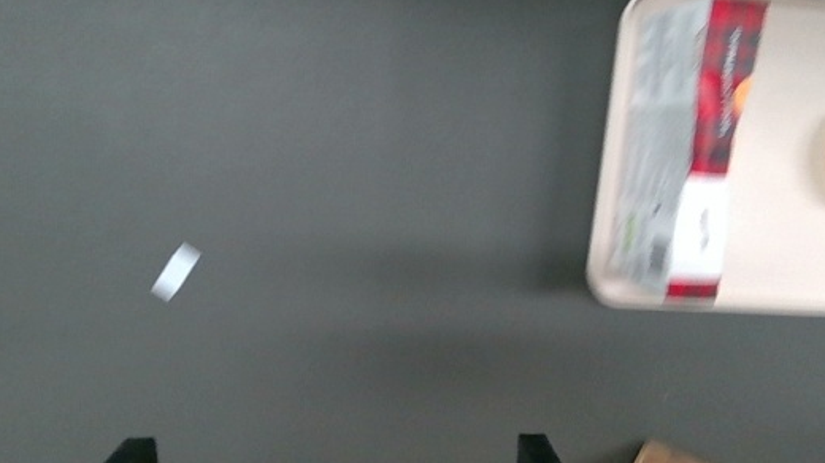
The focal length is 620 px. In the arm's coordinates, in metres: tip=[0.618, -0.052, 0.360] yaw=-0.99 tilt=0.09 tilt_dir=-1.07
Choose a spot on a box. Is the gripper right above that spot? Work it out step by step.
Box: pixel (684, 138)
Spot straight below the gripper: (325, 233)
Gap right in the image ≈ 0.251 m
Gap up in the image ≈ 0.074 m
Image right, in the arm's axes = (cos(yaw), sin(yaw)) = (cos(-0.99), sin(-0.99)) = (0.549, -0.836)
Image up, in the arm's axes = (-sin(yaw), cos(yaw)) = (0.836, 0.549)
Move = gap right × image right + gap up × image up = 0.251 × (0.549, -0.836) + 0.074 × (0.836, 0.549) = (0.200, -0.169) m
Target = tip + move = (0.618, -0.052) + (0.200, -0.169) = (0.818, -0.221) m
Distance to move = √(0.200² + (-0.169)²) = 0.262 m
Lined up (within 0.02 m)? 0.262 ≥ 0.02, so no
